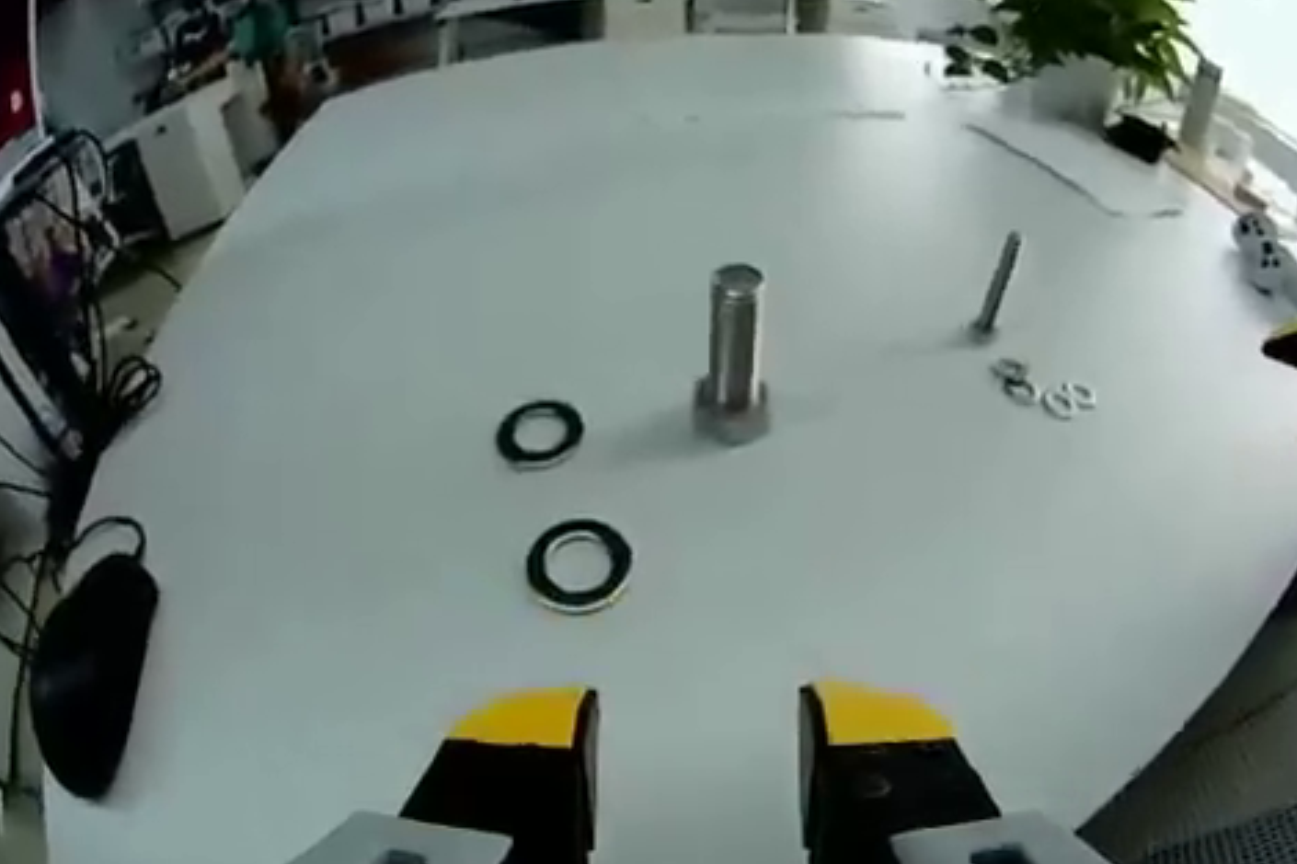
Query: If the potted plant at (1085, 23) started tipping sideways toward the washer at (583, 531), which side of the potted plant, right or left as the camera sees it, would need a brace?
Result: Left
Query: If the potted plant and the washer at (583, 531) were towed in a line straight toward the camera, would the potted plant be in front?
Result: No
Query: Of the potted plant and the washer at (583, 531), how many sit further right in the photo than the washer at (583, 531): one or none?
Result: One
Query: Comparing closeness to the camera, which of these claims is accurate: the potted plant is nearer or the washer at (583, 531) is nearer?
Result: The washer is nearer
